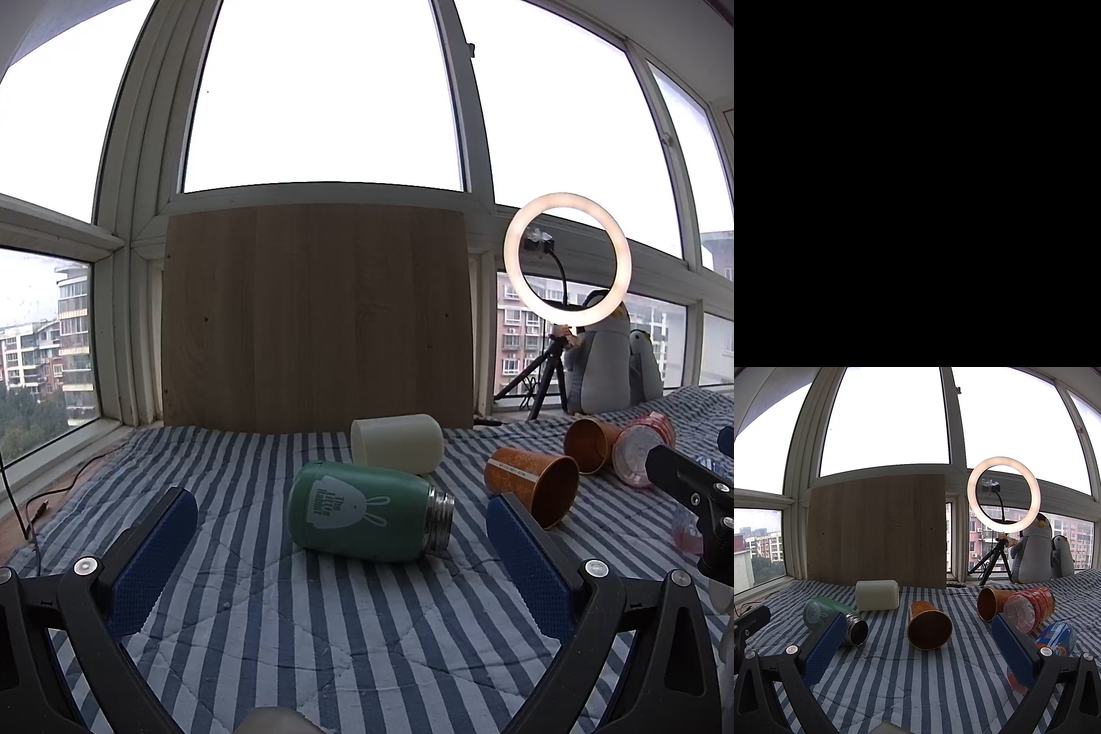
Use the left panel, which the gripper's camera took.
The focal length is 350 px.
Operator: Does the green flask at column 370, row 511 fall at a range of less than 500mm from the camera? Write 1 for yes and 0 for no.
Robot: 1
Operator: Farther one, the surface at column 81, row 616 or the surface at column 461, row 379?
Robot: the surface at column 461, row 379
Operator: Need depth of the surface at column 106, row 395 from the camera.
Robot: 544mm
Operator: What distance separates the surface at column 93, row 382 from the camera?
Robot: 523mm
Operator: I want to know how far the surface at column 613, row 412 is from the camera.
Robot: 611mm
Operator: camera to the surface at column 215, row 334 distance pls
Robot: 553mm
